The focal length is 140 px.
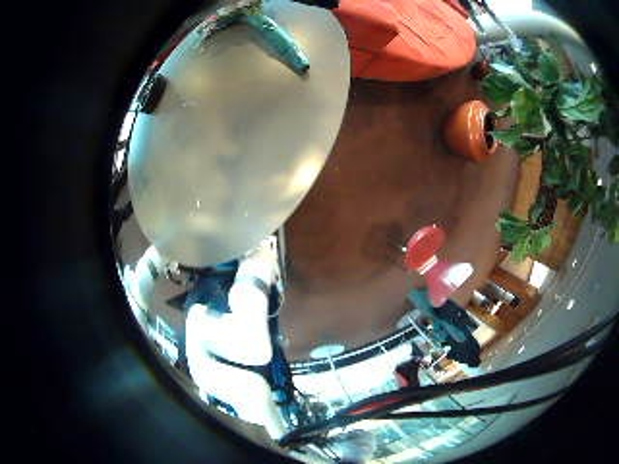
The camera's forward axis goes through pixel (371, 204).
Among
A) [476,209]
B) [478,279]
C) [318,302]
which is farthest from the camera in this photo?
[478,279]

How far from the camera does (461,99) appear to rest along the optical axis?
1.44m

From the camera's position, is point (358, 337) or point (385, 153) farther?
point (358, 337)

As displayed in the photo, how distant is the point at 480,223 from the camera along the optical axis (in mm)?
2595

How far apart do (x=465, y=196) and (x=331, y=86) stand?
2306mm

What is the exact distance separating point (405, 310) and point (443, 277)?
1.71 m

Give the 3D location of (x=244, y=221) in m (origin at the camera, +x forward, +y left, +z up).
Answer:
(0.271, 0.297, -0.040)

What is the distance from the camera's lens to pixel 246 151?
239mm

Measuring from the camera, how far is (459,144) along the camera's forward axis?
1219mm

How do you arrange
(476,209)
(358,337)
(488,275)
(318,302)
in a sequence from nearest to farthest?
1. (318,302)
2. (358,337)
3. (476,209)
4. (488,275)

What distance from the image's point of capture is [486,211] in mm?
2608

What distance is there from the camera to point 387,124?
1.14m

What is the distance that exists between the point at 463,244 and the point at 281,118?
10.086 feet

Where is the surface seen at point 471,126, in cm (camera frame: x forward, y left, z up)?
(102.0, -87.8, 68.4)

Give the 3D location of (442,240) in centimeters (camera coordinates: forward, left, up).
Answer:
(124.2, -65.5, -33.8)

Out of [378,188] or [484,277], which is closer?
[378,188]

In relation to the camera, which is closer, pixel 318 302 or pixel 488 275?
pixel 318 302

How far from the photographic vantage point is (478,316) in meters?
4.12

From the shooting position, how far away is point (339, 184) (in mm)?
1109

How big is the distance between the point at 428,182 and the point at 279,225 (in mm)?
1515

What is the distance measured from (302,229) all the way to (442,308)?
7.012ft

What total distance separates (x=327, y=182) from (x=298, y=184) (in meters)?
0.78

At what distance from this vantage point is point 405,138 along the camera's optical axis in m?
1.25
